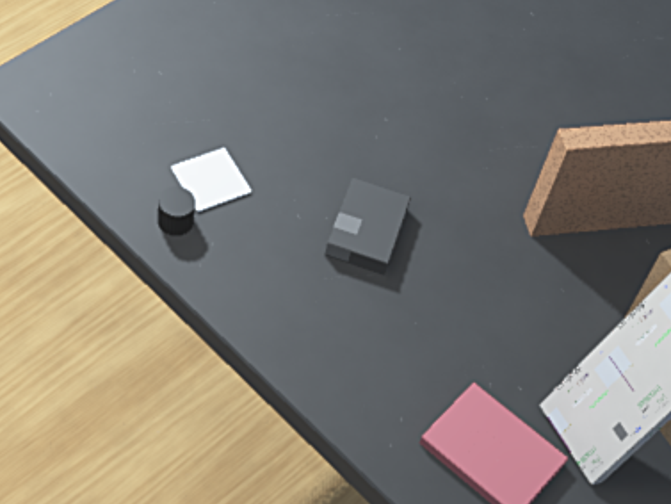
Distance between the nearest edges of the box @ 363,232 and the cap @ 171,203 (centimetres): 11.6
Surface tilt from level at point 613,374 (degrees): 64
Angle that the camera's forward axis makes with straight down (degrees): 36
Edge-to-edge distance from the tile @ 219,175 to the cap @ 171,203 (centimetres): 0.5
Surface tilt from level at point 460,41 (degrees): 0
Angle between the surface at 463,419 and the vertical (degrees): 90
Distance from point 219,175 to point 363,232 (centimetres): 14.1
